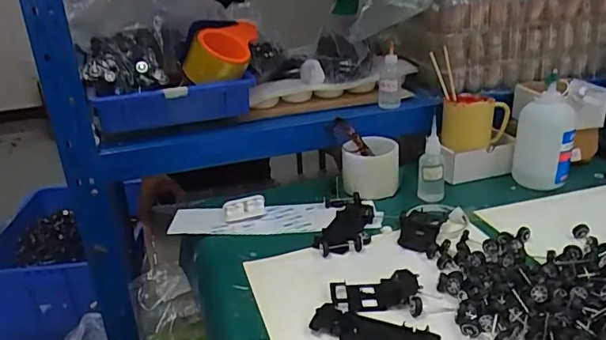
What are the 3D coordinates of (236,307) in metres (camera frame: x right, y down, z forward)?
(-0.075, 0.154, 0.572)

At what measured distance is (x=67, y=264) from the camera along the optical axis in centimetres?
148.3

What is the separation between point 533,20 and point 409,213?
42.9 centimetres

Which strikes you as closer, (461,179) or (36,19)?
(36,19)

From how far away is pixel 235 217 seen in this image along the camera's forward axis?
2.409ft

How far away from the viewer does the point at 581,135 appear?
2.734 feet

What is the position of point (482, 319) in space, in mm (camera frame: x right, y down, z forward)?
(178, 149, 506)

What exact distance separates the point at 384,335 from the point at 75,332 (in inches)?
39.38

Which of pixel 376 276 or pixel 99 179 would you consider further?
pixel 99 179

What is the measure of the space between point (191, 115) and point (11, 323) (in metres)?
1.218

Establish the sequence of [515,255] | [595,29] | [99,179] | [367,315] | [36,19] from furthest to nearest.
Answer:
[595,29], [99,179], [36,19], [515,255], [367,315]

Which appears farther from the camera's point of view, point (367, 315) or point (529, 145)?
point (529, 145)

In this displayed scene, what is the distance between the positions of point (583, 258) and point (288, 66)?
58.7 cm

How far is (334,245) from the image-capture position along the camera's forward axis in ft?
2.155

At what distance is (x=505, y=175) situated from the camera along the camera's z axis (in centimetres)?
81.2

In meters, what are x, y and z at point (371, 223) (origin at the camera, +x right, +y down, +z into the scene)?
(0.094, 0.074, 0.702)

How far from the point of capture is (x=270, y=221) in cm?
73.5

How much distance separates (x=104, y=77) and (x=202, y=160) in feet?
0.713

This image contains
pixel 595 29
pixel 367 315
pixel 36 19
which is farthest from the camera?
pixel 595 29

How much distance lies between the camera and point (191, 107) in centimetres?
77.6

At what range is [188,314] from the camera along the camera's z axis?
88.7 centimetres

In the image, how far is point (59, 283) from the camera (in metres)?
1.505

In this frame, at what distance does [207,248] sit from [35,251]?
1.366 meters
